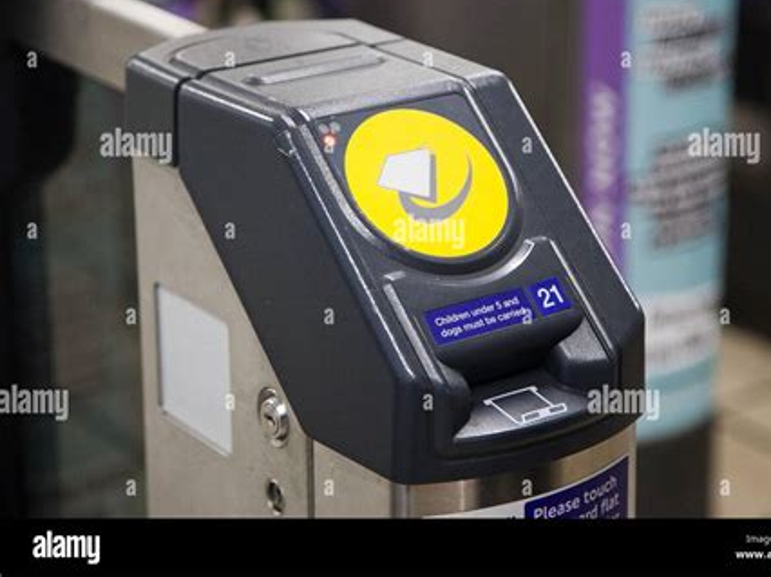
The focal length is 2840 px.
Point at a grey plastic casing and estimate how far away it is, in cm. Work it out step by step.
Pixel: (373, 277)
Endpoints: (185, 38), (580, 447)
Span in the image = sqrt((580 - 185)**2 + (447 - 38)**2) = 569 px
Real span ~ 38.4 cm
Distance = focal length * real span / span in the image = 2840 * 38.4 / 569 = 191.7 cm
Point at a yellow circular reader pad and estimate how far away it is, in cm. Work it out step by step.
Pixel: (426, 183)
Endpoints: (355, 132), (498, 234)
Span in the image = sqrt((498 - 355)**2 + (234 - 132)**2) = 176 px
Real span ~ 11.8 cm
Distance = focal length * real span / span in the image = 2840 * 11.8 / 176 = 190.4 cm
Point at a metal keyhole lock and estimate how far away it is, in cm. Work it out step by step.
Pixel: (274, 416)
Endpoints: (266, 387), (281, 445)
Span in the image = sqrt((281 - 266)**2 + (445 - 387)**2) = 60 px
Real span ~ 4.1 cm
Distance = focal length * real span / span in the image = 2840 * 4.1 / 60 = 194.1 cm
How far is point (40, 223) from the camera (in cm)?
248.2
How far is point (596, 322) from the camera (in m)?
1.930
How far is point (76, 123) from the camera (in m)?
2.447
